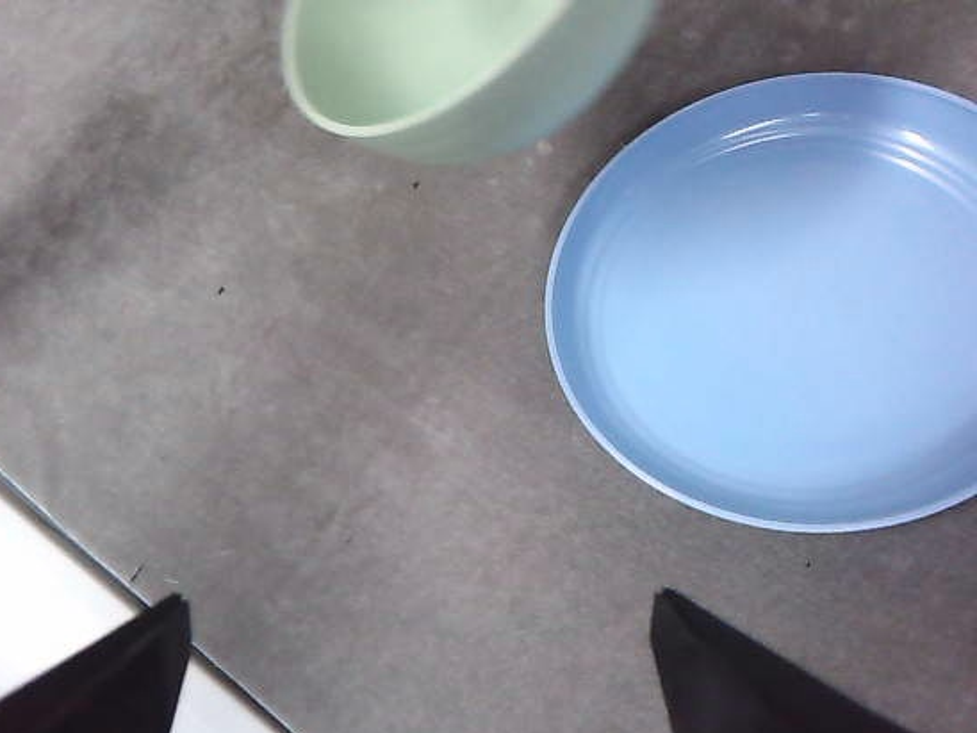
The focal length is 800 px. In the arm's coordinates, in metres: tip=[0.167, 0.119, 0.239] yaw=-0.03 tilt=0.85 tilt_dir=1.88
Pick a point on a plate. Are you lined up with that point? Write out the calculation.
Plate: pixel (781, 302)
Going straight down, the gripper lands at: (621, 722)
Offset right in the picture ≈ 0.083 m
Offset up in the picture ≈ 0.167 m
Picture right, in the arm's axes = (cos(yaw), sin(yaw)) = (cos(-0.03), sin(-0.03)) = (1.000, -0.030)
Picture up, in the arm's axes = (-sin(yaw), cos(yaw)) = (0.030, 1.000)
Move = offset right × picture right + offset up × picture up = 0.083 × (1.000, -0.030) + 0.167 × (0.030, 1.000) = (0.088, 0.165) m
Goal = tip + move = (0.167, 0.119) + (0.088, 0.165) = (0.255, 0.284) m
Length of the move = √(0.088² + 0.165²) = 0.187 m
Lined up (within 0.02 m)? 0.187 ≥ 0.02, so no
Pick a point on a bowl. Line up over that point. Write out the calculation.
Bowl: pixel (450, 70)
Going straight down, the gripper lands at: (621, 722)
Offset right in the picture ≈ -0.038 m
Offset up in the picture ≈ 0.262 m
Picture right, in the arm's axes = (cos(yaw), sin(yaw)) = (cos(-0.03), sin(-0.03)) = (1.000, -0.030)
Picture up, in the arm's axes = (-sin(yaw), cos(yaw)) = (0.030, 1.000)
Move = offset right × picture right + offset up × picture up = -0.038 × (1.000, -0.030) + 0.262 × (0.030, 1.000) = (-0.030, 0.263) m
Goal = tip + move = (0.167, 0.119) + (-0.030, 0.263) = (0.137, 0.382) m
Length of the move = √((-0.030)² + 0.263²) = 0.265 m
Lined up before moving (within 0.02 m)? 0.265 ≥ 0.02, so no
